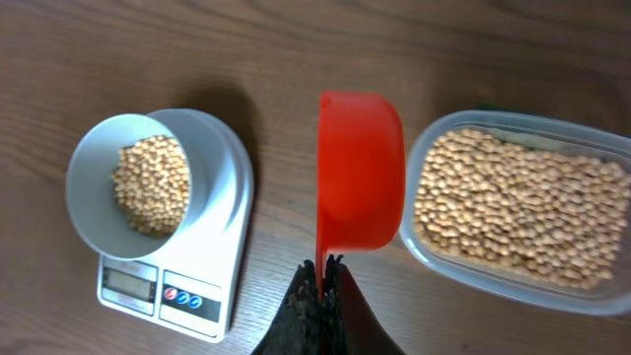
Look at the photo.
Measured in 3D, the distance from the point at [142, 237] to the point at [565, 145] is 34.5 centimetres.
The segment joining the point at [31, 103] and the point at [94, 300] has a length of 25.1 centimetres.
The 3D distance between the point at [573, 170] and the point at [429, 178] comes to 10.2 centimetres.
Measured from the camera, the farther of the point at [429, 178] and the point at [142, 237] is the point at [142, 237].
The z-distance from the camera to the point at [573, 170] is 22.7 centimetres.
